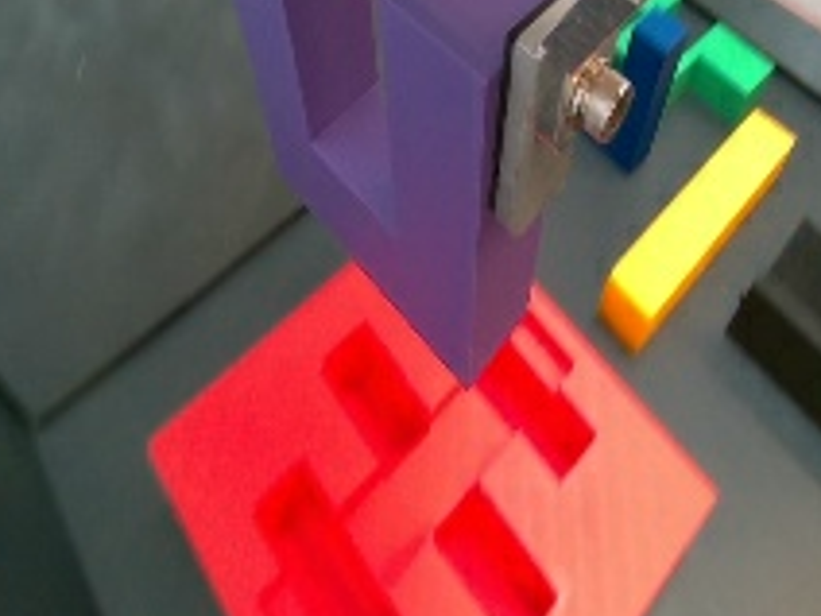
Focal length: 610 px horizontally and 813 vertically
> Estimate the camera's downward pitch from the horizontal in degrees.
58
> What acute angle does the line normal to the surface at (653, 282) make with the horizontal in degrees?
89
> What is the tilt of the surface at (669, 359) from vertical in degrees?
90
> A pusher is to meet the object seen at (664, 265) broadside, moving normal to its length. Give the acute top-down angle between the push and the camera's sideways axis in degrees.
50
